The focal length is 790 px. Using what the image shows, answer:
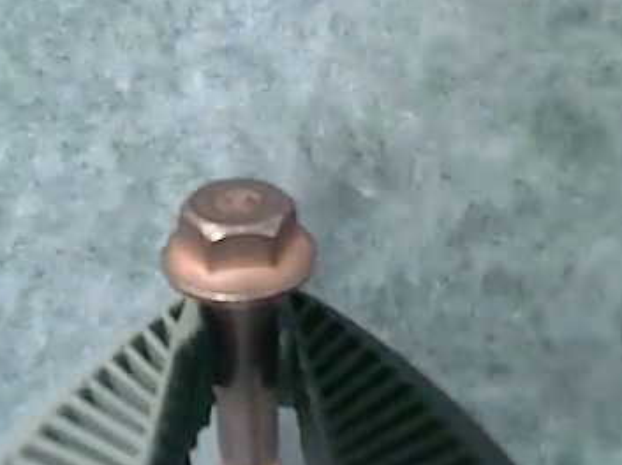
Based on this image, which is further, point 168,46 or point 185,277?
point 168,46

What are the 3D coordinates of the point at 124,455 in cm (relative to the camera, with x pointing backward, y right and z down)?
(-9.1, -2.1, 2.5)

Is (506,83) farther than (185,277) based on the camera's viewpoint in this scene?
Yes

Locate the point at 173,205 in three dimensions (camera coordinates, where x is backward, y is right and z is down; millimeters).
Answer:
(-156, -27, -5)

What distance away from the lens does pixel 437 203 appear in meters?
0.157

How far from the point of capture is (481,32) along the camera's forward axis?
0.160 m

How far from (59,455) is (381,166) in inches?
3.45

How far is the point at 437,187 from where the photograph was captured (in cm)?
15.7

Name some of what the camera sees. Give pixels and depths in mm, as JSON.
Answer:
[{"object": "copper bolt", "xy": [240, 240], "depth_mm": 114}]

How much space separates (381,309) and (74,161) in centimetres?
6.7

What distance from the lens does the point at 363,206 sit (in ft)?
0.513

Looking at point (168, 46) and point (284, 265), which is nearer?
point (284, 265)

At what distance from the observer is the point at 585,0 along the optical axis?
0.526 ft

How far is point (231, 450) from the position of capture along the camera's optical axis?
13.3cm

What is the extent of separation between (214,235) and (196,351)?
0.017m

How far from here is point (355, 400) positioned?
10.2 cm

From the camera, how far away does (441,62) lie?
0.522 feet
